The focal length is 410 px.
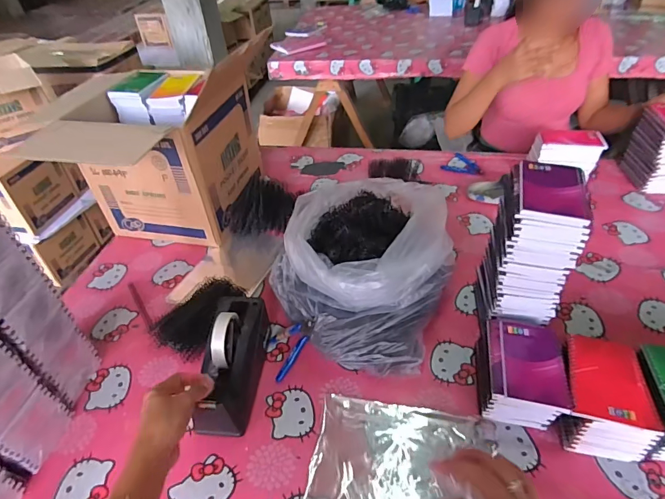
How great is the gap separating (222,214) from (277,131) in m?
1.694

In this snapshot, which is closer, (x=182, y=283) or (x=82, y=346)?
(x=82, y=346)

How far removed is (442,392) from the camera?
66.2 cm

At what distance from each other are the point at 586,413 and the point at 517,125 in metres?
0.951

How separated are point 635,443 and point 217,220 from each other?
843 mm

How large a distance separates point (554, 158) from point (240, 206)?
80.3cm

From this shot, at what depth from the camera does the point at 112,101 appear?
969 mm

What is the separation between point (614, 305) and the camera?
0.776m

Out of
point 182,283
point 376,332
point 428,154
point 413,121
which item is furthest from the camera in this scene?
point 413,121

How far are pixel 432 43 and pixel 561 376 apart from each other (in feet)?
7.233

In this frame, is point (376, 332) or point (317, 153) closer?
point (376, 332)

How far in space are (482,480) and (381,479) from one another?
9.47 inches

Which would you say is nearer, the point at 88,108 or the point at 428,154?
the point at 88,108

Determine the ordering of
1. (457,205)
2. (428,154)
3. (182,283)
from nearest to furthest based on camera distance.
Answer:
(182,283)
(457,205)
(428,154)

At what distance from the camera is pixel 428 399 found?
653mm

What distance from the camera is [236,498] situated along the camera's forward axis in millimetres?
563

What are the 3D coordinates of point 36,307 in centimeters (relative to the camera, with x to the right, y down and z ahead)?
(-41.8, 8.2, 57.6)

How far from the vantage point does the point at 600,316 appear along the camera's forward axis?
76.2 cm

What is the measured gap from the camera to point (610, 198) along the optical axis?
3.341 feet

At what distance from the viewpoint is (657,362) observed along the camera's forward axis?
0.587 metres

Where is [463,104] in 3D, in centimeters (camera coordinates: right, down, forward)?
(39.8, -44.1, 123.9)

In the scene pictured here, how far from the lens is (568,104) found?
4.031 ft

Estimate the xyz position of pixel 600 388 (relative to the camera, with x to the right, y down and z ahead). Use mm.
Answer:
(364, 189, 554)
